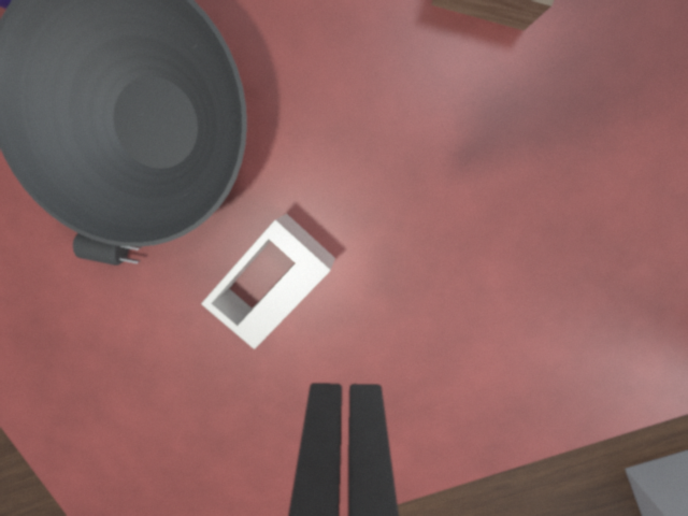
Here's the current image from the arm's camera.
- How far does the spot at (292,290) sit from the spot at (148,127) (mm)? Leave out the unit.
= 188
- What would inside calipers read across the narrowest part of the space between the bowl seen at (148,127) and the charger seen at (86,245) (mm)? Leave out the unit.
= 30
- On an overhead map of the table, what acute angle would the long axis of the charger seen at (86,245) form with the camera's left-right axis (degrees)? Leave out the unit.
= 11
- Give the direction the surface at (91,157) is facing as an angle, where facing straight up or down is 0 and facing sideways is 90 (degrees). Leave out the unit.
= 38
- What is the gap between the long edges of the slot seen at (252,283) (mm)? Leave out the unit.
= 30
